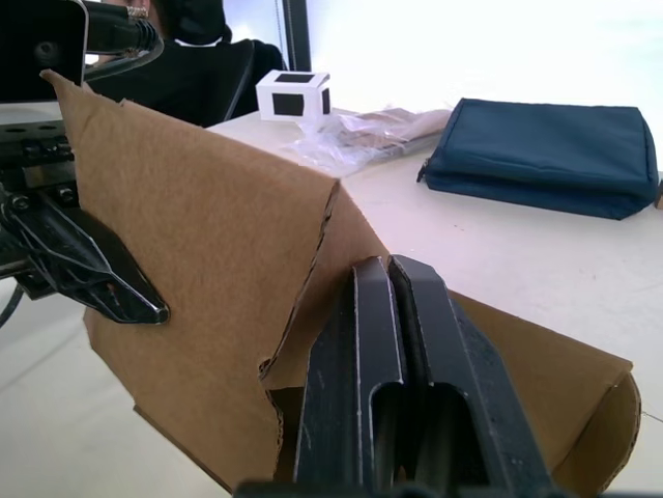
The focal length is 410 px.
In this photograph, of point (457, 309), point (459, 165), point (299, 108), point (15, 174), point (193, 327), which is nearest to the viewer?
point (457, 309)

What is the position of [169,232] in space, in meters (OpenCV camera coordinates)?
(-0.043, -0.004, 0.105)

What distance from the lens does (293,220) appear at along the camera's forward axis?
0.261 feet

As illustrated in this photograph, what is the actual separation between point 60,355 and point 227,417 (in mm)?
260

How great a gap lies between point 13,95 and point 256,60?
0.915 m

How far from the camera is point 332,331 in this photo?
71 millimetres

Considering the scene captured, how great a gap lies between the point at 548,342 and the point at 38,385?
1.041 feet

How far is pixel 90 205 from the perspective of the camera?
0.405ft

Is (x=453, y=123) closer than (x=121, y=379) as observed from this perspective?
No

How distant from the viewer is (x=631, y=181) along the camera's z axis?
15.82 inches

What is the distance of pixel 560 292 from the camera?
0.331m

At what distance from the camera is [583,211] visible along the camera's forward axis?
42.3cm

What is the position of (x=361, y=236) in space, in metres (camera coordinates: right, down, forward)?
(0.006, -0.002, 0.089)

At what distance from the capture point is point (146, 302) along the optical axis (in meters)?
0.110

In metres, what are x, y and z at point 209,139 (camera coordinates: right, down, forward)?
(-0.027, -0.024, 0.089)

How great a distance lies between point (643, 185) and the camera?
0.399m

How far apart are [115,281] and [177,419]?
4.6 cm

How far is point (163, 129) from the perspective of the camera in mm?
96

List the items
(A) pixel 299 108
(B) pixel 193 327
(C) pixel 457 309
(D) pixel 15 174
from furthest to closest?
(A) pixel 299 108, (D) pixel 15 174, (B) pixel 193 327, (C) pixel 457 309

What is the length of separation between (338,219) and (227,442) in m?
0.073

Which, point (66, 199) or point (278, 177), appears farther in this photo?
point (66, 199)

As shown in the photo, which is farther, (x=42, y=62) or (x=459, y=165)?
(x=459, y=165)

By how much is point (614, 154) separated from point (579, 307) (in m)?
0.224
